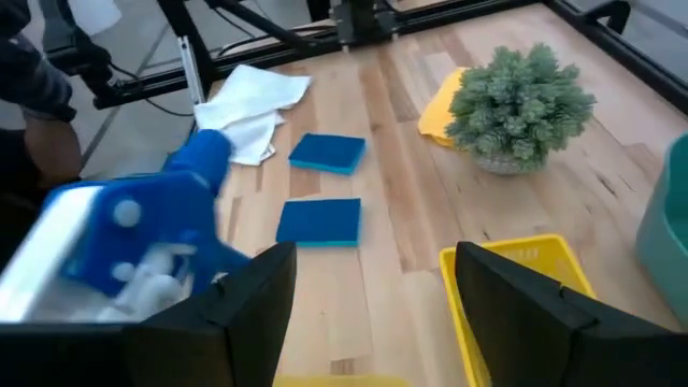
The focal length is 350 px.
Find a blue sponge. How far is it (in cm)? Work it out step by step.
Location: (318, 221)
Endpoints: (280, 222), (359, 222)
Span in the image = 359 - 280 = 79 px
Physical span ≈ 10.5 cm
Depth = focal length × physical span / span in the image = 350 × 10.5 / 79 = 46.5 cm
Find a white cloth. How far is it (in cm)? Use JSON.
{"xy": [259, 91], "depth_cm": 66.0}
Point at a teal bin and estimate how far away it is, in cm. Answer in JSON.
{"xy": [662, 231], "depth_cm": 29.2}
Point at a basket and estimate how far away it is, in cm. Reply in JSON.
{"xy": [541, 252], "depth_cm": 33.0}
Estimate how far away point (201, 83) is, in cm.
74.8
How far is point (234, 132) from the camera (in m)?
0.59
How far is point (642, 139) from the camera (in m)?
0.45
